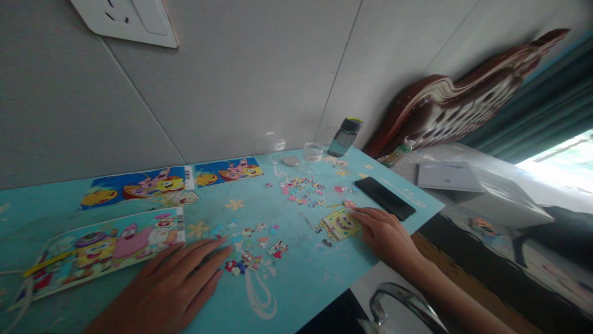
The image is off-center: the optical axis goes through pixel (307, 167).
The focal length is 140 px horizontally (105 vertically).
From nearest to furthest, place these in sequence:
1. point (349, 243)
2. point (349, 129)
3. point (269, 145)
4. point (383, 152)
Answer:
point (349, 243) < point (269, 145) < point (349, 129) < point (383, 152)

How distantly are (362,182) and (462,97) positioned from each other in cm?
73.8

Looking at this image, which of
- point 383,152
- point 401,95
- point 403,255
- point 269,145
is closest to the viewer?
point 403,255

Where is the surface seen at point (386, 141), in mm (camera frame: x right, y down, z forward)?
(397, -173, 720)

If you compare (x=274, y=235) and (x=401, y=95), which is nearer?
(x=274, y=235)

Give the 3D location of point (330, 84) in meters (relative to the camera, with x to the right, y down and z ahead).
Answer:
(0.058, -0.285, 0.373)

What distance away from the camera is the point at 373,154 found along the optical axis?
0.793 meters

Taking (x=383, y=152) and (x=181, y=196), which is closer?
(x=181, y=196)

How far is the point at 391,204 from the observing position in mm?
383

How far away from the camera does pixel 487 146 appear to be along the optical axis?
1416mm

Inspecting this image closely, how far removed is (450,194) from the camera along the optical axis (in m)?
0.689

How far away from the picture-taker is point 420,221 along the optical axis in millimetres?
352

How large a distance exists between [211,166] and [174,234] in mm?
210

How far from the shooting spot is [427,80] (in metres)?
0.486

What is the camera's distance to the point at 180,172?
33.5 centimetres

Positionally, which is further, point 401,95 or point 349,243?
point 401,95

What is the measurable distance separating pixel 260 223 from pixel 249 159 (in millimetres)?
242

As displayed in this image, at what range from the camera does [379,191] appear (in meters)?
0.416

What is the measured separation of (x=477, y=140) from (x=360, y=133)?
1592mm

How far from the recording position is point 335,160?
0.510 meters

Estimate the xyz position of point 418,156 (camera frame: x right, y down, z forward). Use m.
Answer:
(0.781, -0.105, 1.010)

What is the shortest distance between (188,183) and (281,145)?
0.785ft

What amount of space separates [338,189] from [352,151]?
0.271 m
